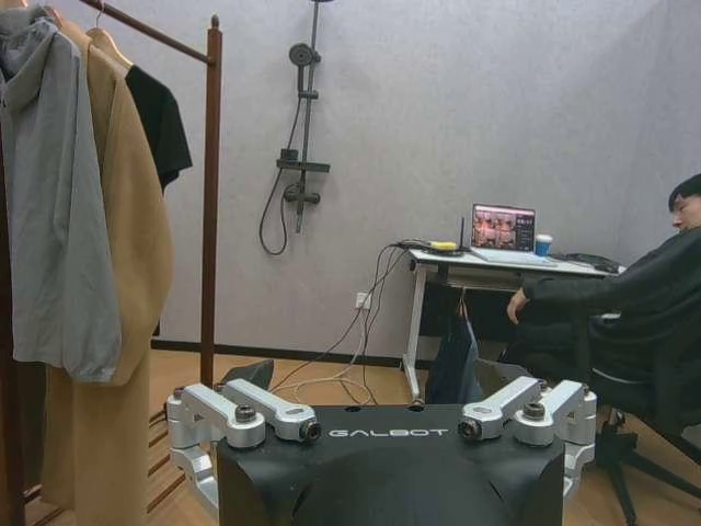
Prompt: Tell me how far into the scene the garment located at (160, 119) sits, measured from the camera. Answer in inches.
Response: 39.4

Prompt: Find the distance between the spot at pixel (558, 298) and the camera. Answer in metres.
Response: 1.429

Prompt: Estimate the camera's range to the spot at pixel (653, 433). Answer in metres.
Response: 2.027

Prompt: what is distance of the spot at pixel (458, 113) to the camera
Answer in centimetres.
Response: 229.9

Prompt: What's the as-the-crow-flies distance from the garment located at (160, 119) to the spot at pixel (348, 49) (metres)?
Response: 1.517

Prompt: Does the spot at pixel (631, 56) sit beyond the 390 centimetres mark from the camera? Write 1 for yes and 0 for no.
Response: 0

